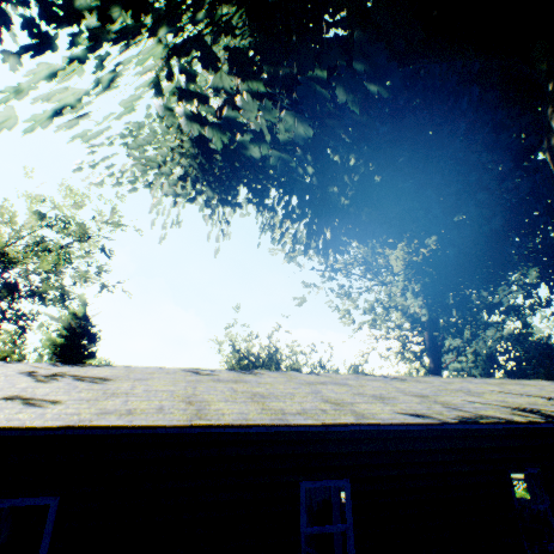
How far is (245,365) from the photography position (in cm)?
5407

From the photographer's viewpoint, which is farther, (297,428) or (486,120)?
(486,120)

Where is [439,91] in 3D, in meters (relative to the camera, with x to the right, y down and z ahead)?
(3.83, -4.34, 8.52)

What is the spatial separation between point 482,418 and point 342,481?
3172 mm

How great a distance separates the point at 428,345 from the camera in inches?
957

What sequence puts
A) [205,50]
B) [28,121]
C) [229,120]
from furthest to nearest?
[229,120] → [205,50] → [28,121]

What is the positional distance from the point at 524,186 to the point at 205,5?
733cm

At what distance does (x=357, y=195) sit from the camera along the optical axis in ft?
30.7

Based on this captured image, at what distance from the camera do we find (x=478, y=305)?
25891 millimetres

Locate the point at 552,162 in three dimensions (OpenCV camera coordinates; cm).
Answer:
(361, -150, 464)

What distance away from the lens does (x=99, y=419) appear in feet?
20.2

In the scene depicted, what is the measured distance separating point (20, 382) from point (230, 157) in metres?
6.74

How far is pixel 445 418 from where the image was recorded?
7475 mm

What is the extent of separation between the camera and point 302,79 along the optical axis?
5735 millimetres

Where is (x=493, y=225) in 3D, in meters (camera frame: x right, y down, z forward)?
(4.37, -1.03, 7.28)

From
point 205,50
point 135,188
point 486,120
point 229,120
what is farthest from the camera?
point 135,188

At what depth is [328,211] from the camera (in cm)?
801

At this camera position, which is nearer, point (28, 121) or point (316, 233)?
point (28, 121)

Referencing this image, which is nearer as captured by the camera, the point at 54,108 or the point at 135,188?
the point at 54,108

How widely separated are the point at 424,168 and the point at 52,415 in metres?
8.69

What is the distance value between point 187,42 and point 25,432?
6.67 m

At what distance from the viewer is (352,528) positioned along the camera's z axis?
7235 millimetres

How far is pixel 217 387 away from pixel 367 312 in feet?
89.9
